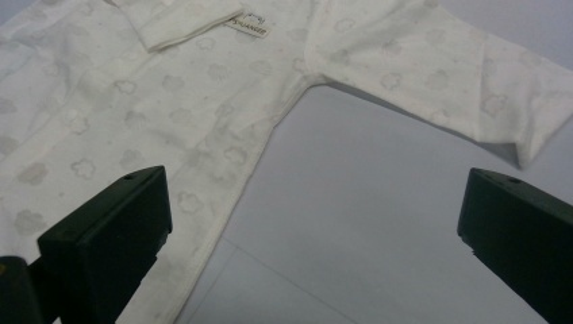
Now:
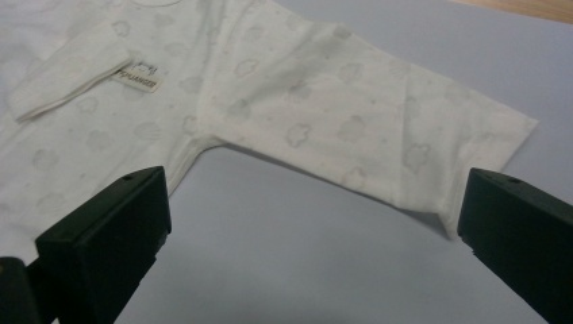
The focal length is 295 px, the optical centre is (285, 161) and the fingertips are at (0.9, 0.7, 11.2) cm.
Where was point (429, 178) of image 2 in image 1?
[505, 120]
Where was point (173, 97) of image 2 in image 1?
[282, 43]
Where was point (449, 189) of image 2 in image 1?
[525, 126]
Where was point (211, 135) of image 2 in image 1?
[320, 73]
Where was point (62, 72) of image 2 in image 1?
[185, 15]
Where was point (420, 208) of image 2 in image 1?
[499, 140]
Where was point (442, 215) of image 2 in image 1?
[519, 144]
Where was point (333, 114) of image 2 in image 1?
[420, 67]
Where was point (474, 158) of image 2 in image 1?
[544, 109]
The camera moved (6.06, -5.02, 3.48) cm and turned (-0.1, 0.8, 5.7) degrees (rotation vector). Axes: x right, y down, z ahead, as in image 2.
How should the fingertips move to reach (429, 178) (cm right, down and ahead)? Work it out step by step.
Match in image 1: (505, 120)
Lens distortion: small
With the camera's turn undone = (505, 120) rotated by (0.1, -0.8, -5.7) degrees = (494, 99)
Shift in y = 99 - 178 = -79 px
Pixels from centre = 99 - 161 = -62 px
Depth = (focal length · move down - pixels from centre · move ahead) / shift = (295 · (-5.02) - (-62) · 3.48) / (-79) = (-1480.9 - (-215.76)) / (-79) = -1265.14 / (-79) = 16.0 cm
Right of the camera = (x - centre x) · depth / focal length = (429 - 285) · 16.0 / 295 = 7.8 cm
Down from the camera = (y - centre y) · depth / focal length = (178 - 161) · 16.0 / 295 = 0.9 cm
Offset = (right, down, depth) - fingertips = (7.8, 0.9, 16.0) - (0.9, 0.7, 11.2) = (6.9, 0.2, 4.8) cm
Would closing now pinch that exact spot? no
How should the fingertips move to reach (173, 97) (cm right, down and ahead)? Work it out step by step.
Match in image 1: (282, 43)
Lens distortion: small
With the camera's turn undone = (282, 43) rotated by (0.1, -0.8, -5.7) degrees = (266, 43)
Shift in x = 266 - 173 = 93 px
Pixels from centre = 266 - 285 = -19 px
Depth = (focal length · move right - pixels from centre · move ahead) / shift = (295 · 6.06 - (-19) · 3.48) / 93 = (1787.7 - (-66.12)) / 93 = 1853.82 / 93 = 19.9 cm
Right of the camera = (x - centre x) · depth / focal length = (173 - 285) · 19.9 / 295 = -7.6 cm
Down from the camera = (y - centre y) · depth / focal length = (97 - 161) · 19.9 / 295 = -4.3 cm
Offset = (right, down, depth) - fingertips = (-7.6, -4.3, 19.9) - (0.9, 0.7, 11.2) = (-8.5, -5.0, 8.7) cm
Would closing now pinch that exact spot? no
